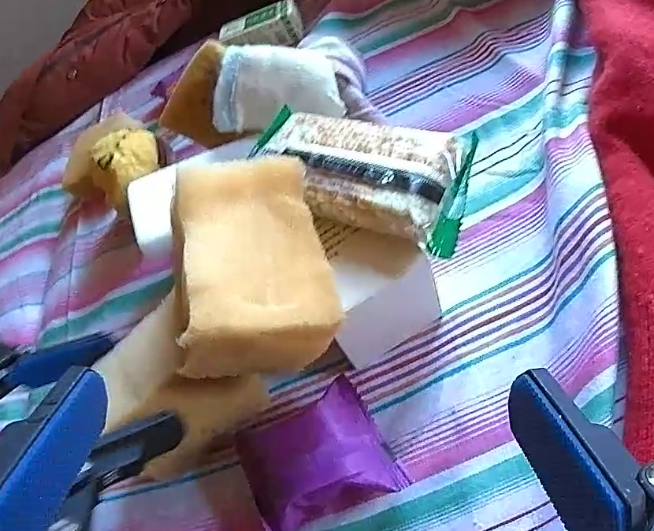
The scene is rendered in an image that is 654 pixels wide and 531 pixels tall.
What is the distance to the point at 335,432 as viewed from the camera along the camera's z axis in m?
0.188

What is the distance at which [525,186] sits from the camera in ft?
0.805

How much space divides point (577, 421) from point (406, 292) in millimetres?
116

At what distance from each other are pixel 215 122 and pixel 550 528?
0.898 ft

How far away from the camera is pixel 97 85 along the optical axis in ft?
1.469

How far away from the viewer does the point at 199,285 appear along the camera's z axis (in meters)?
0.162

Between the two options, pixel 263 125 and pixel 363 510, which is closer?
pixel 363 510

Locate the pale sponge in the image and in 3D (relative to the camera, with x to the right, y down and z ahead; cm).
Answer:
[182, 386], at (-5.9, 5.1, 19.1)

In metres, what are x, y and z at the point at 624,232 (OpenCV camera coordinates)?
(0.133, -0.013, 0.187)

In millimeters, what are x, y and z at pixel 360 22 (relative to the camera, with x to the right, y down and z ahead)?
(30, -208, 380)

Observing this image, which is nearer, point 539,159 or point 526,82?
point 539,159

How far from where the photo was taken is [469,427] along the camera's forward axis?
0.623 feet

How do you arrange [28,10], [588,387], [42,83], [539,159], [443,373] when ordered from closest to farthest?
[588,387] → [443,373] → [539,159] → [42,83] → [28,10]

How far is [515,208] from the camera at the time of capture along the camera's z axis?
24.1 cm

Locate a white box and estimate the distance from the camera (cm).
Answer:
[387,299], 19.4 cm

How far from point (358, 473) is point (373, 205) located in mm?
105

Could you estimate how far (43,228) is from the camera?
1.301 feet

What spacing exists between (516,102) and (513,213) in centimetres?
8.7

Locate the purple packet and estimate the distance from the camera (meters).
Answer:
[317,455], 0.183 meters

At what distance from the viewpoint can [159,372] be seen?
7.53 inches
